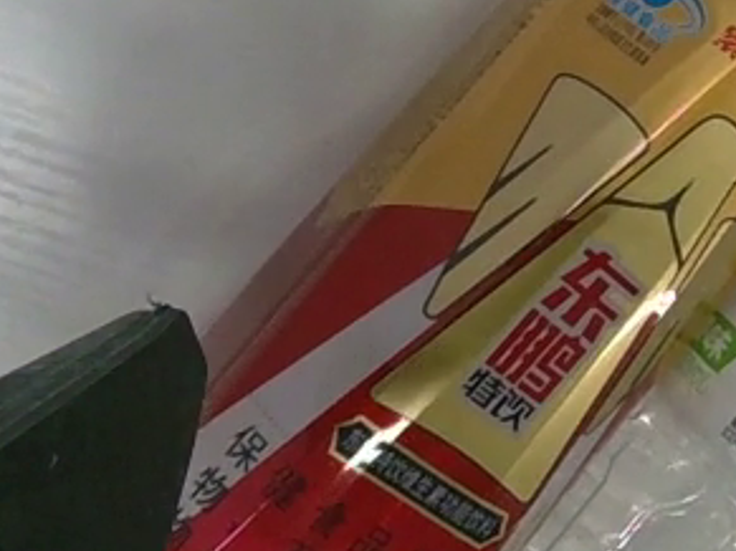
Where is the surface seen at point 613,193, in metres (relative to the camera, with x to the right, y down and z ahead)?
(0.040, -0.013, 0.174)

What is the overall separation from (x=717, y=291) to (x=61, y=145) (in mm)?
129

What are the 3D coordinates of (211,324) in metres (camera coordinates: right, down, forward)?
(-0.032, 0.010, 0.243)

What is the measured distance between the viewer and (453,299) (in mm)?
178

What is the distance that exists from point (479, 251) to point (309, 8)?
0.235 feet

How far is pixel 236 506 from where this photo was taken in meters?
0.185

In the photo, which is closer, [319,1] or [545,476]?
[545,476]

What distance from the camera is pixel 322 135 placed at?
0.756 ft

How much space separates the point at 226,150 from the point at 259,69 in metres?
0.018

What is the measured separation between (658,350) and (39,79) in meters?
0.128

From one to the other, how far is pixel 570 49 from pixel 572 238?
0.102 feet

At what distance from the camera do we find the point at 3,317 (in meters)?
0.236

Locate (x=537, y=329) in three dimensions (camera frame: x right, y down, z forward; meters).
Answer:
(0.028, 0.009, 0.178)

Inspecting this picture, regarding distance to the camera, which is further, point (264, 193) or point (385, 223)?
point (264, 193)

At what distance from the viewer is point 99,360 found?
12.7 cm

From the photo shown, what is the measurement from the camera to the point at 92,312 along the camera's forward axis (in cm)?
23.8

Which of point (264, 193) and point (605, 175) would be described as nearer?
point (605, 175)

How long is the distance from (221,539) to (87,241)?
0.076m

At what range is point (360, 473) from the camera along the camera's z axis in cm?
18.3

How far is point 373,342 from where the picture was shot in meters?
0.181

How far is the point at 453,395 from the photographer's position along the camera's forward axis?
0.180 meters
